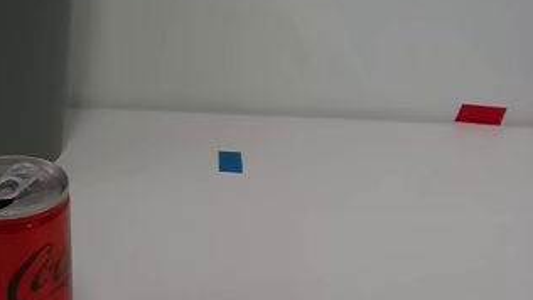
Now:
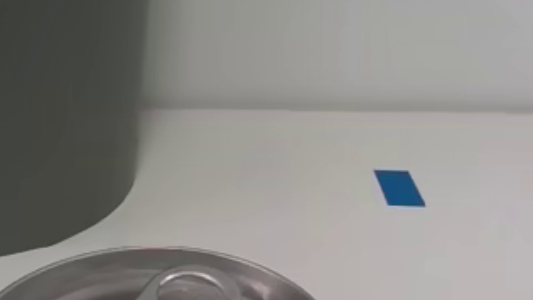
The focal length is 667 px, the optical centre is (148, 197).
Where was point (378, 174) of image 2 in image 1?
[220, 153]
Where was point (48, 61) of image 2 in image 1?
[1, 75]
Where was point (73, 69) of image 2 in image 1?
[16, 80]
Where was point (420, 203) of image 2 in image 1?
[239, 170]
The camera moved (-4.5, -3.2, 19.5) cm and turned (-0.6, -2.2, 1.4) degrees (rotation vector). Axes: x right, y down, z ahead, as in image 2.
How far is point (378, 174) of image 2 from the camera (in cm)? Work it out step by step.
Same point in image 1: (220, 153)
Lens distortion: small
Without the rotation = (220, 153) rotated by (0.6, 2.2, -1.4) degrees = (245, 144)
Disparity in x = 245 - 378 = -133 px
Pixels from centre = 245 - 148 = 97 px
Depth = (focal length * move right - pixels from centre * move ahead) / disparity = (667 * (-4.5) - 97 * 19.5) / (-133) = (-3001.5 - 1891.5) / (-133) = -4893 / (-133) = 36.8 cm
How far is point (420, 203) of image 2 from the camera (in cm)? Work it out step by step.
Same point in image 1: (239, 170)
Lens distortion: small
Without the rotation = (239, 170) rotated by (0.6, 2.2, -1.4) degrees = (265, 160)
Disparity in x = 265 - 420 = -155 px
Pixels from centre = 265 - 148 = 117 px
Depth = (focal length * move right - pixels from centre * move ahead) / disparity = (667 * (-4.5) - 117 * 19.5) / (-155) = (-3001.5 - 2281.5) / (-155) = -5283 / (-155) = 34.1 cm
